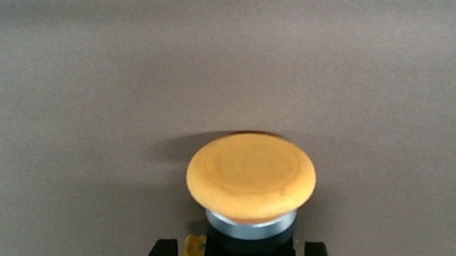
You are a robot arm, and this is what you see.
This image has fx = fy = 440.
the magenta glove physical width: magenta glove not found
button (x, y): 248,179
